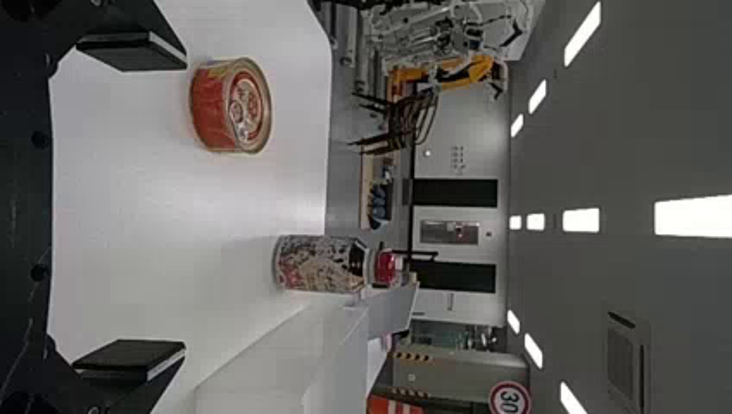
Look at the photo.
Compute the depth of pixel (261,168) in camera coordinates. Roughly 0.39 meters.
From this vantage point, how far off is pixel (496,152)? Close to 8.18 meters.
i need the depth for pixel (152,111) Its depth is about 0.24 meters.
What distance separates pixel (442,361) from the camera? Estimated at 7.56 meters.
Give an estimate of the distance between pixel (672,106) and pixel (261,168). roughly 3.64 meters
